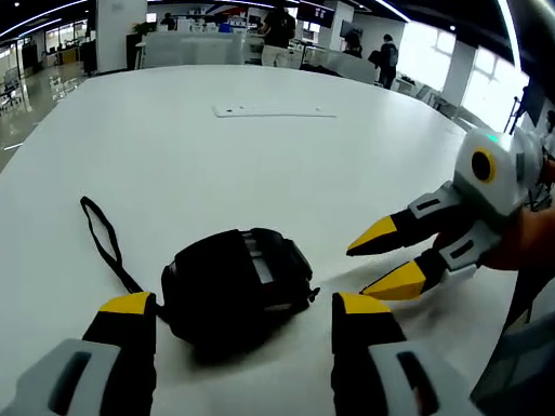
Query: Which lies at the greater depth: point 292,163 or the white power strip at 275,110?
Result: The white power strip at 275,110
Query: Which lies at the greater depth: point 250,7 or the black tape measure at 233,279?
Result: Point 250,7
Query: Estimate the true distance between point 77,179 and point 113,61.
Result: Roughly 506.9 cm
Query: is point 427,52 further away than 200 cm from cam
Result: Yes
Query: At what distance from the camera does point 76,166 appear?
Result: Roughly 22.6 cm
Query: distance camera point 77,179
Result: Roughly 21.1 cm
